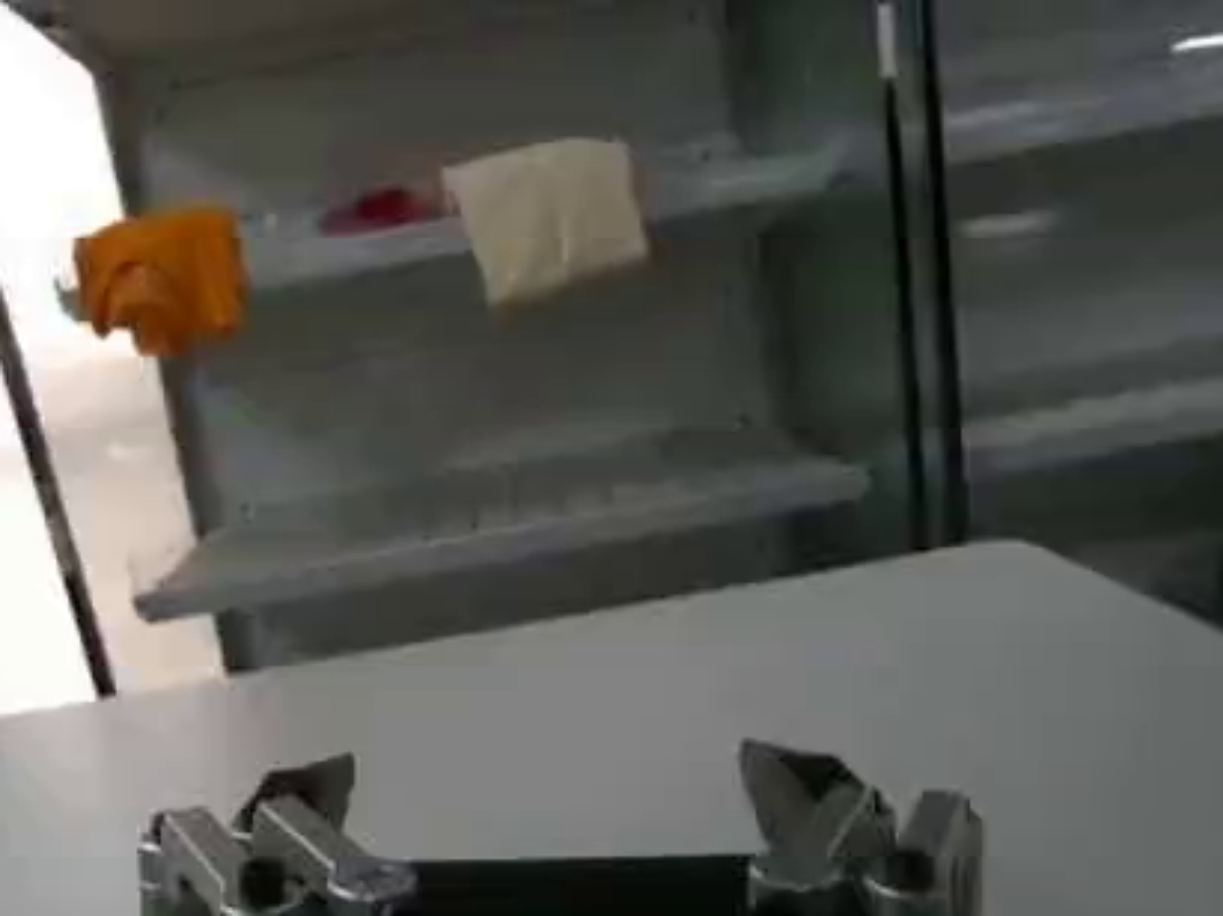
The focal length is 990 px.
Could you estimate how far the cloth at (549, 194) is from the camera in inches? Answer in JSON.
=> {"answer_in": 43.7}
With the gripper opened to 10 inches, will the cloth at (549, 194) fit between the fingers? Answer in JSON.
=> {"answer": true}
